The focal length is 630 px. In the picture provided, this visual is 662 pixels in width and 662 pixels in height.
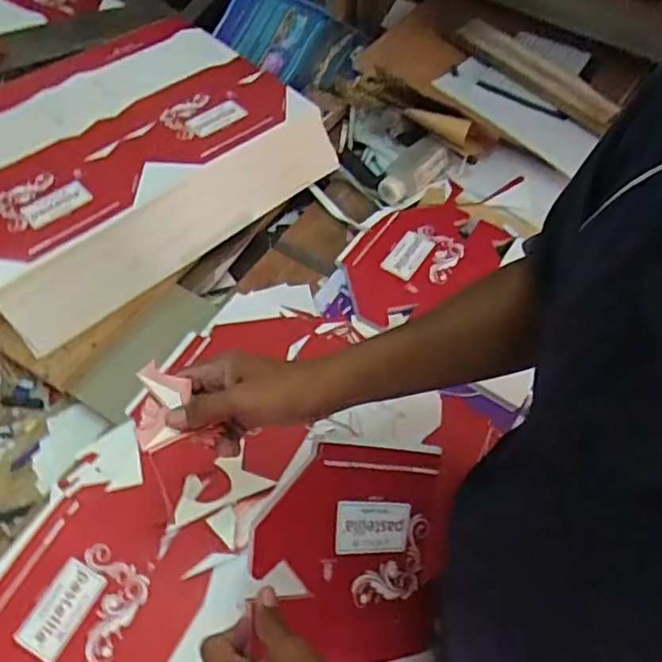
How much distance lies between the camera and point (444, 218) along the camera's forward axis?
996 millimetres

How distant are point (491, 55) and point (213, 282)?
644mm

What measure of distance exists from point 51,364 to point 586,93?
0.924 m

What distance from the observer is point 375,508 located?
0.609 meters

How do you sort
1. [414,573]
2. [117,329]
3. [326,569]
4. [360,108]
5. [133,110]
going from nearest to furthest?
[326,569] < [414,573] < [117,329] < [133,110] < [360,108]

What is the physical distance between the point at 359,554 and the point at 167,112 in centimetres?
71.8

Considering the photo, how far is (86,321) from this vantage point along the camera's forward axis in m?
0.856

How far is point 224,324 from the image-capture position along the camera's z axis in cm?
83.6

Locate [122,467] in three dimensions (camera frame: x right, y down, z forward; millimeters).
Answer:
(-237, 155, 717)

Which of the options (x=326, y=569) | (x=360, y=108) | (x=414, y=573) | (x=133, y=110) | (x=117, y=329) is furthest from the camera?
(x=360, y=108)

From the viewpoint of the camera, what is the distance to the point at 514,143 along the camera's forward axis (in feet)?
3.387

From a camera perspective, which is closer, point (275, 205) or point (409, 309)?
point (409, 309)

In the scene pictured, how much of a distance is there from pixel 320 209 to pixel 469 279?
259 millimetres

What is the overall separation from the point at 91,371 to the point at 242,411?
15.99 inches

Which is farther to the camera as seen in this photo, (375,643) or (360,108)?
(360,108)

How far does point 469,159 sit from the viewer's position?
3.342ft

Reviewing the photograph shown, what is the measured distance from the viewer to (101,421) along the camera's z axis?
805 mm

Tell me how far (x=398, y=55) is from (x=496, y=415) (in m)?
0.661

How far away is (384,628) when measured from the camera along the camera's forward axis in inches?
23.32

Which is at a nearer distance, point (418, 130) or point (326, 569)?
point (326, 569)

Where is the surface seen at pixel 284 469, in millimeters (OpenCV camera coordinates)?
(-53, 157, 715)

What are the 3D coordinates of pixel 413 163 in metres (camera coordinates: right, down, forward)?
(0.131, -0.267, 1.003)

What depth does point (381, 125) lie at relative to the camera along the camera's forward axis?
3.605 feet
